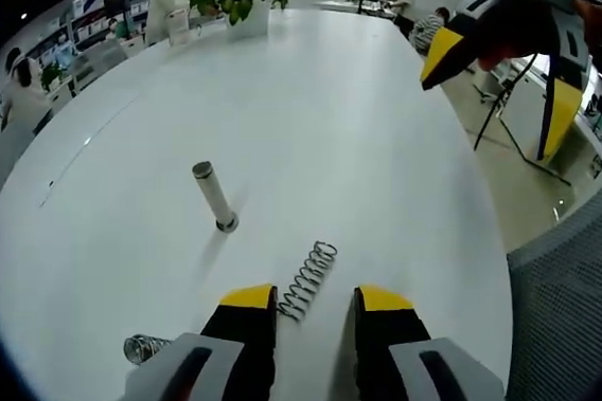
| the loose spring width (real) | 1.7 centimetres |
